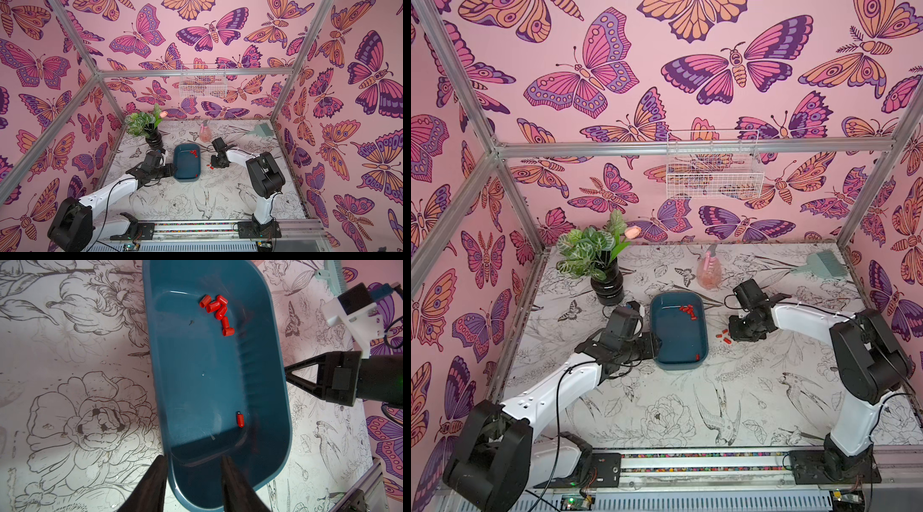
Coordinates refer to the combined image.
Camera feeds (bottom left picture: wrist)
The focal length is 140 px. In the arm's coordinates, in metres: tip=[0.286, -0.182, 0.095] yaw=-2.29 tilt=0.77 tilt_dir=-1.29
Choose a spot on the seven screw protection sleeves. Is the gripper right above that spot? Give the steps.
Seven screw protection sleeves: pixel (221, 312)
Spot straight below the gripper: (161, 439)
Gap right in the image ≈ 0.078 m
Gap up in the image ≈ 0.166 m
Image right, in the arm's axes = (cos(yaw), sin(yaw)) = (cos(-2.29), sin(-2.29)) = (-0.659, -0.752)
Image up, in the arm's axes = (-sin(yaw), cos(yaw)) = (0.752, -0.659)
Move = gap right × image right + gap up × image up = 0.078 × (-0.659, -0.752) + 0.166 × (0.752, -0.659) = (0.073, -0.168) m
Target = tip + move = (0.286, -0.182) + (0.073, -0.168) = (0.359, -0.350) m
Length of the move = √(0.073² + (-0.168)²) = 0.183 m
Lined up (within 0.02 m)? 0.183 ≥ 0.02, so no
